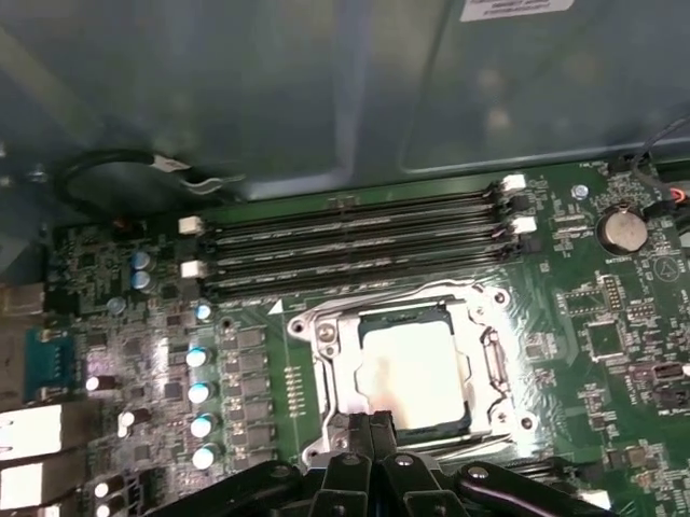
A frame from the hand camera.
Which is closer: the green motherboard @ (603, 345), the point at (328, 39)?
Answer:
The point at (328, 39), by the look of it.
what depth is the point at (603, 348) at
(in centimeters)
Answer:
It's about 19.6 centimeters away.
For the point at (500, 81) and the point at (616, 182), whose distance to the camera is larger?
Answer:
I think the point at (616, 182).
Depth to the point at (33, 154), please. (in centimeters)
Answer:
The camera is 14.5 centimeters from the point at (33, 154).
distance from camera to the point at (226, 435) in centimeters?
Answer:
Estimated at 18.5 centimeters.
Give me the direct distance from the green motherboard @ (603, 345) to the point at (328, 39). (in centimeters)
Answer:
17.9 centimeters or so.
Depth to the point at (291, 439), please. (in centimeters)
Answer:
It's roughly 18.5 centimeters from the lens.
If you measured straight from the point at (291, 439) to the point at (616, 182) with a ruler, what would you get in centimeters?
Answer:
20.2 centimeters
